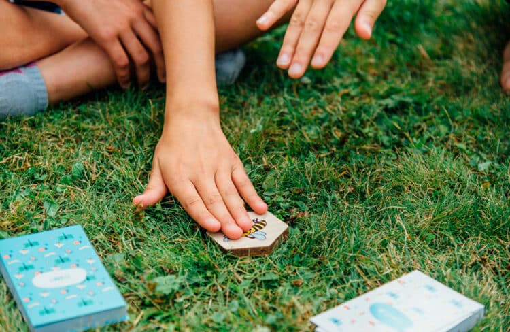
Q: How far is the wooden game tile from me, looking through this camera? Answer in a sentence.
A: The wooden game tile lies at roughly 0.828 meters from the camera.
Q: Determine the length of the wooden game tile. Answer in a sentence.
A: The object referred to as the wooden game tile is roughly 0.067 meters long.
